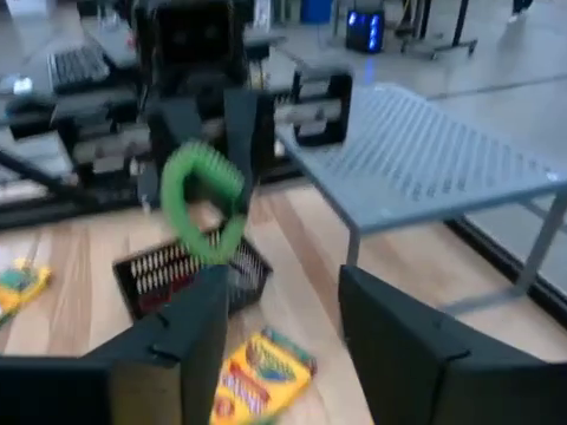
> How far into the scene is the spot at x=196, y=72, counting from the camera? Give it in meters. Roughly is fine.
Around 0.23 meters.
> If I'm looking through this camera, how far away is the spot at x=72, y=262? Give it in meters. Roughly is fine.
The spot at x=72, y=262 sits about 0.51 meters away.
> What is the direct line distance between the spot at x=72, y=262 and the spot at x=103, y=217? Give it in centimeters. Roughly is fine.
About 11 centimeters apart.
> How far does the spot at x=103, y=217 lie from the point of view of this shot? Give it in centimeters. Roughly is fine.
59 centimeters from the camera.
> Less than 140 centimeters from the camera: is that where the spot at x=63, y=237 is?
yes
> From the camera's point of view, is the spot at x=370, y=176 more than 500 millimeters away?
no
